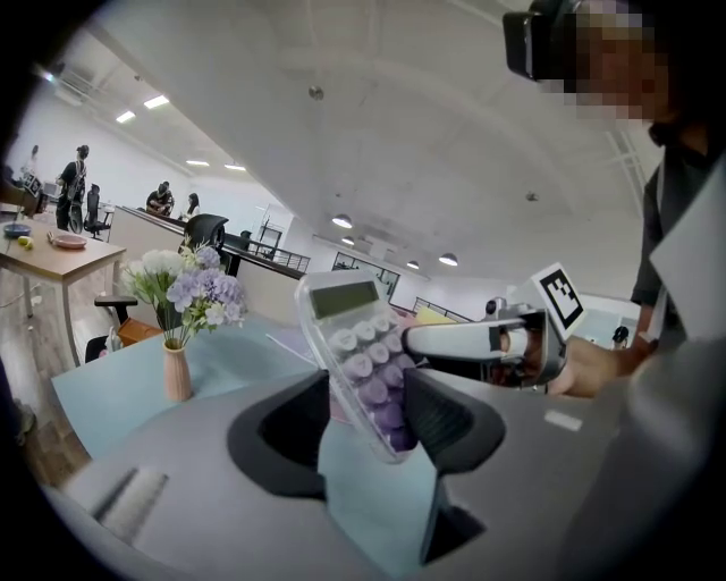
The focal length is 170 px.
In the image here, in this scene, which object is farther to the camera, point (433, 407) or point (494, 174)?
point (494, 174)

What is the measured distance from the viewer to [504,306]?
0.15 m

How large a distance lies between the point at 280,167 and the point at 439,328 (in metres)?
4.10

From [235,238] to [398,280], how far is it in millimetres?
6046

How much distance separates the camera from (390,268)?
7341 millimetres

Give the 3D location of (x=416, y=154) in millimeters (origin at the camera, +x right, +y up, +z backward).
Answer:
(915, 2338, -2500)

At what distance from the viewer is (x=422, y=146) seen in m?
2.29

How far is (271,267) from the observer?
0.79 metres

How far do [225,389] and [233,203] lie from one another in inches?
232.86

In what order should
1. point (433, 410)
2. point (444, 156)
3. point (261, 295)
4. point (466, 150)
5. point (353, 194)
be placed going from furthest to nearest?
1. point (353, 194)
2. point (444, 156)
3. point (466, 150)
4. point (261, 295)
5. point (433, 410)

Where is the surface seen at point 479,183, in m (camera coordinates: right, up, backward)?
(2.087, 1.899, -2.487)

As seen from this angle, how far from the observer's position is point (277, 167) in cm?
278.7

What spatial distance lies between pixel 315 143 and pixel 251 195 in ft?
8.99

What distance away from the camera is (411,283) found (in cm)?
729.6

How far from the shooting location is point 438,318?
0.48 metres

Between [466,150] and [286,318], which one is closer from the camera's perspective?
[286,318]

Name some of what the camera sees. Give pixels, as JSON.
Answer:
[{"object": "calculator", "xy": [361, 354]}]

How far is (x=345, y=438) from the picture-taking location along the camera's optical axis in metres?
0.32
